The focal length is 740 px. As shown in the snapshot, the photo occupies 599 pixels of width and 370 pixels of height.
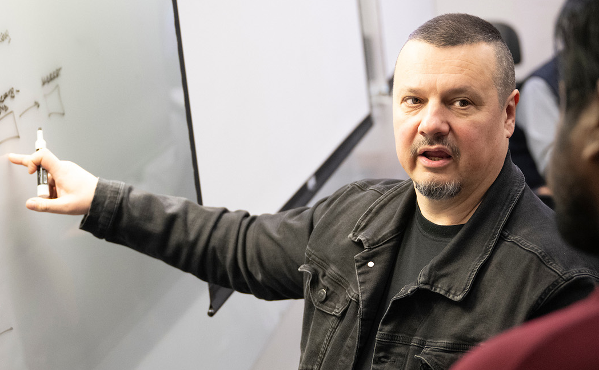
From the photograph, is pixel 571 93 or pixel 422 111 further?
pixel 422 111

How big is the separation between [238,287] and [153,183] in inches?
12.4

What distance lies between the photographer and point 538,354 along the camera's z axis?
51 centimetres

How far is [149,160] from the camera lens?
62.8 inches

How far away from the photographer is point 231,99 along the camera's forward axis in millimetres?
1868

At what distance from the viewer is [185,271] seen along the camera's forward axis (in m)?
1.55

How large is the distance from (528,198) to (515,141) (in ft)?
5.41

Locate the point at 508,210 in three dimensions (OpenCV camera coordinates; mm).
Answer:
(331, 40, 1189)

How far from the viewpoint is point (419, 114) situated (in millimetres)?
1307

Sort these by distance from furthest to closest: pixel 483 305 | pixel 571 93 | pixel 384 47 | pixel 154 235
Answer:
pixel 384 47, pixel 154 235, pixel 483 305, pixel 571 93

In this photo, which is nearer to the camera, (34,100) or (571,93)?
(571,93)

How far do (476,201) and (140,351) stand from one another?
78 cm

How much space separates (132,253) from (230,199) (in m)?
0.35

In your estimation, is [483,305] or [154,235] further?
[154,235]

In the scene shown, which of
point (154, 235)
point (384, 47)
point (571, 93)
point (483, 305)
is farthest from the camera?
point (384, 47)

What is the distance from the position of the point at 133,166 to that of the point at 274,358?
3.47ft

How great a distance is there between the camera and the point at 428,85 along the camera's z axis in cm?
129

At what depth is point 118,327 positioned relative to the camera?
4.94 feet

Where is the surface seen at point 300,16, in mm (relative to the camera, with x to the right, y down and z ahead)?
(5, -550, 2388)

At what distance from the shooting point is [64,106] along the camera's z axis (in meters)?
1.32

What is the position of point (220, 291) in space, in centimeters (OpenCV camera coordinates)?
(-18, 24, 172)

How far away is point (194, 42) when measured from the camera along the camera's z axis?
1.67 meters

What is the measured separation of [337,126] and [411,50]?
151 centimetres
